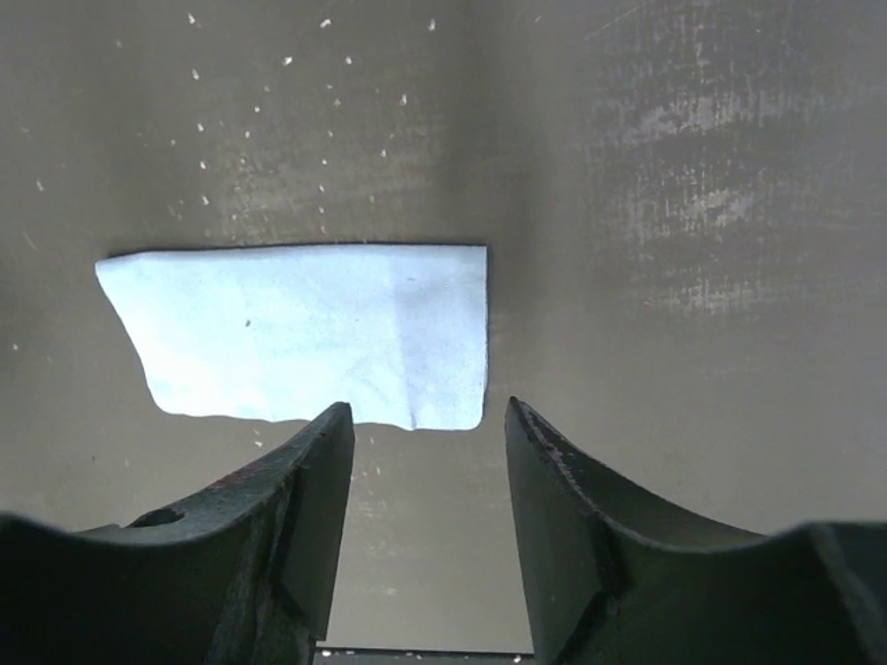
Input: How far in front of the end effector tip, along its axis, is the light blue cloth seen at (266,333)?
Output: About 5.2 cm.
Input: How far is the light blue cloth displaced sideways from the gripper fingers?
Output: About 6.2 cm to the left, I think.
